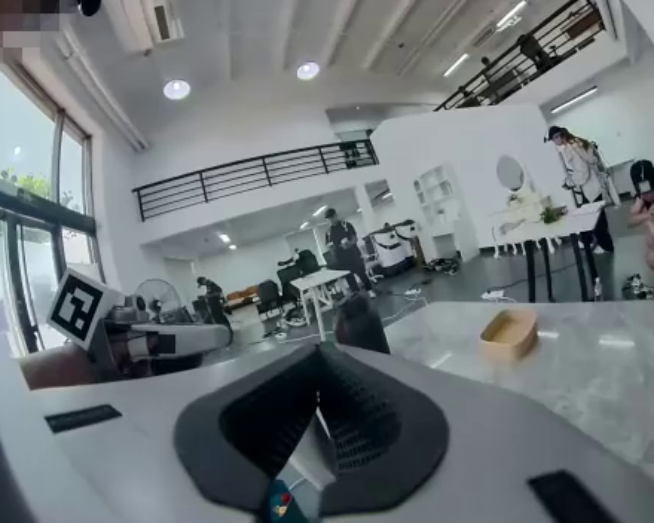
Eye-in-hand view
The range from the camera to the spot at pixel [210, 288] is 5.1 meters.
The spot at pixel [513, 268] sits 2.6 meters from the camera.
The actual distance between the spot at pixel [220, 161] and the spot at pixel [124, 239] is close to 2.7 meters.
